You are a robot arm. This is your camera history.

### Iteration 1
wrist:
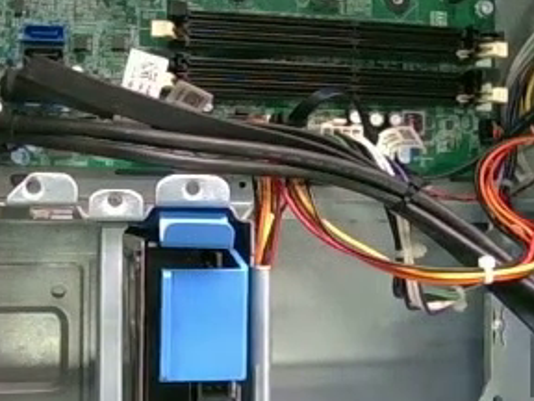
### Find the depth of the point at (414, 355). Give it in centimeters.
35.8 cm


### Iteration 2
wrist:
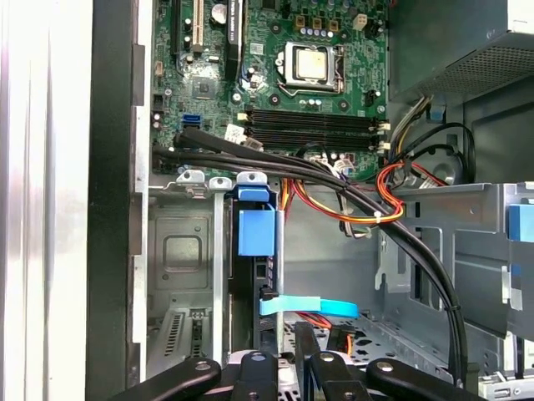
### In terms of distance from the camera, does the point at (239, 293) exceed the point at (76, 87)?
no


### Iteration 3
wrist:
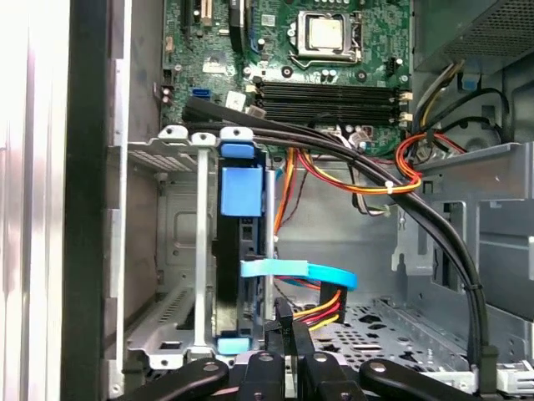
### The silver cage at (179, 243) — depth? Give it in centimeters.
32.9 cm


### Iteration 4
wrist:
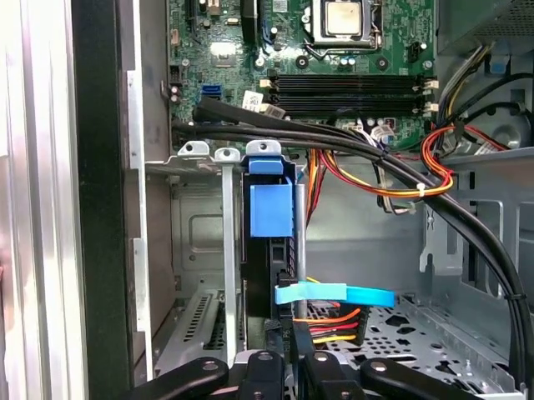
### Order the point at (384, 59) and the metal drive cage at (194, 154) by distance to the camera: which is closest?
the metal drive cage at (194, 154)

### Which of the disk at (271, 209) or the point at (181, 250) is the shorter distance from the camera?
the disk at (271, 209)

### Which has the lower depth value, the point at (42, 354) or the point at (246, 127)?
the point at (246, 127)

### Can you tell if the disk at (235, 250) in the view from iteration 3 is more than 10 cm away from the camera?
yes

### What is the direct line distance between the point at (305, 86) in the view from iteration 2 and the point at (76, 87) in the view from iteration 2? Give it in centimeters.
22.7 cm

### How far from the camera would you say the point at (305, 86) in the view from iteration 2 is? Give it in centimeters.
34.1 cm

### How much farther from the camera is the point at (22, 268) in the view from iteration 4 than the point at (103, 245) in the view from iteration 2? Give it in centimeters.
15.5 cm

